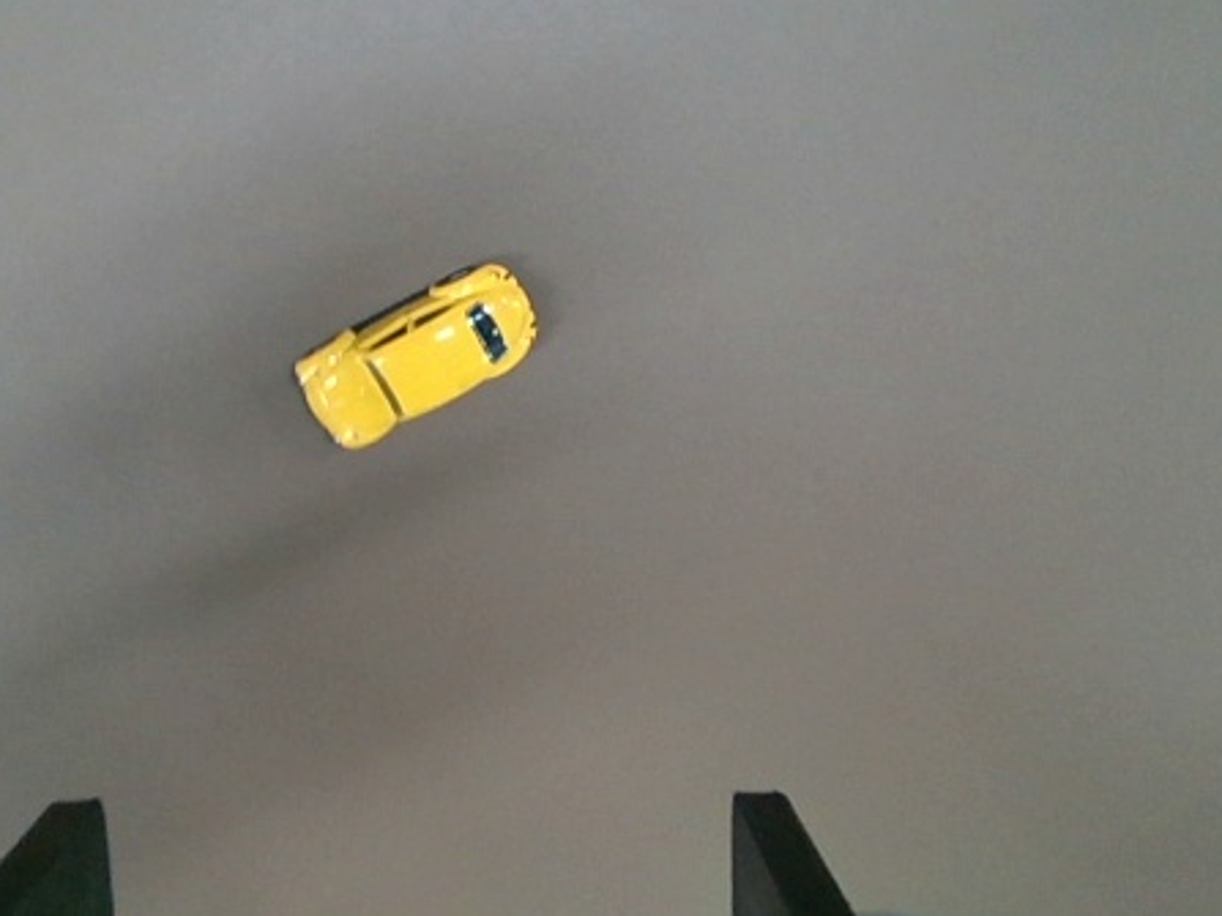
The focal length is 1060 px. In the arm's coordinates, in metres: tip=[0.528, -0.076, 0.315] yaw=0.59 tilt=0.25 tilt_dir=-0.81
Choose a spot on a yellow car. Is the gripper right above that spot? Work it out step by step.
Yellow car: pixel (400, 365)
Spot straight below the gripper: (429, 319)
Error right in the picture ≈ -0.013 m
Error up in the picture ≈ -0.019 m
Picture right, in the arm's axes = (cos(yaw), sin(yaw)) = (cos(0.59), sin(0.59)) = (0.831, 0.556)
Picture up, in the arm's axes = (-sin(yaw), cos(yaw)) = (-0.556, 0.831)
Move = error right * picture right + error up * picture up = -0.013 * (0.831, 0.556) + (-0.019) * (-0.556, 0.831) = (0.000, -0.023) m
Target = tip + move = (0.528, -0.076) + (0.000, -0.023) = (0.528, -0.099) m
Length of the move = sqrt(0.000^2 + (-0.023)^2) = 0.023 m
Lined up (within 0.02 m)? 0.023 >= 0.02, so no
